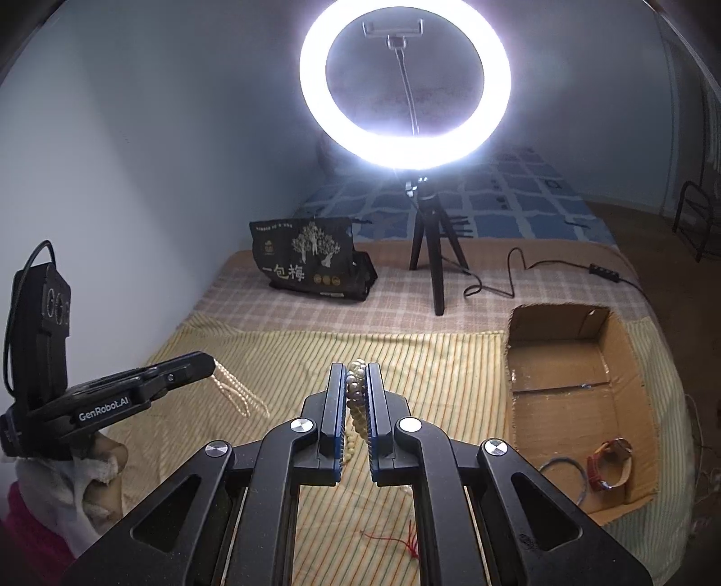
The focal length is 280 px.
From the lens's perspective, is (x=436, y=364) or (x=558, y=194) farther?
(x=558, y=194)

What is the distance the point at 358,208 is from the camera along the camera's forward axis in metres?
0.823

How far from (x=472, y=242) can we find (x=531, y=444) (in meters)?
0.415

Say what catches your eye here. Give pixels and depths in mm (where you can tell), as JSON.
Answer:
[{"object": "red strap", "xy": [608, 464]}, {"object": "cardboard box", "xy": [581, 373], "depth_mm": 258}, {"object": "blue ring", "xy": [563, 473]}]

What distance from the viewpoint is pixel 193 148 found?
0.535m

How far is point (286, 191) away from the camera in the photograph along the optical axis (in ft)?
3.039

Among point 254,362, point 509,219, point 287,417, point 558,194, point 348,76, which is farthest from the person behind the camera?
point 558,194

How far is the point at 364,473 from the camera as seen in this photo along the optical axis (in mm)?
263

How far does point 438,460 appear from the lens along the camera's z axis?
0.208 ft

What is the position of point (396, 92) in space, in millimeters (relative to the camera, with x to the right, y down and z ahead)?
(50, -253, 267)

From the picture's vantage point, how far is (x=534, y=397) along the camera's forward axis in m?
0.265

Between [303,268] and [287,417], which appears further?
[303,268]

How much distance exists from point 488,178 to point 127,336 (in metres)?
1.134

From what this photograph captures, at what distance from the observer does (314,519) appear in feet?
0.753

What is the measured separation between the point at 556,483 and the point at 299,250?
50.8 centimetres

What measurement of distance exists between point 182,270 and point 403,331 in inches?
20.35

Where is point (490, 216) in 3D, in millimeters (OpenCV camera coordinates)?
(352, -216, 634)

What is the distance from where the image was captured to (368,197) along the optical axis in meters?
0.873
